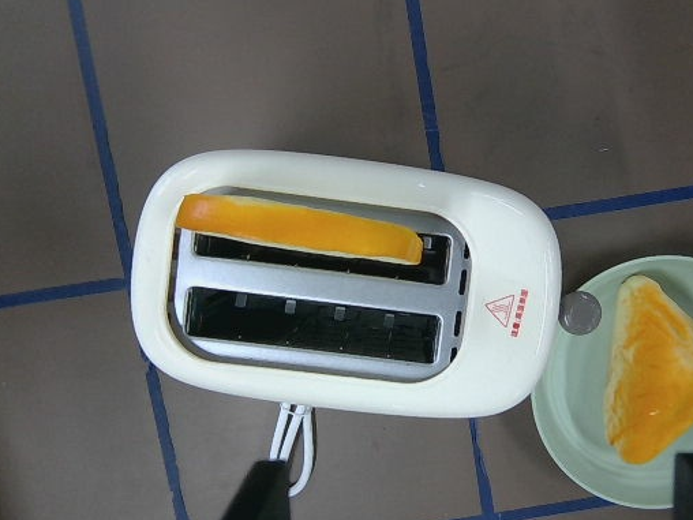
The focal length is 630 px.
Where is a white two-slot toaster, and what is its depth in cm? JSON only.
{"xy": [446, 336], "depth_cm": 32.9}
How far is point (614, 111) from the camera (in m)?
0.479
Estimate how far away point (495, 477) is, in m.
0.511
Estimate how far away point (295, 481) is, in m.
0.503
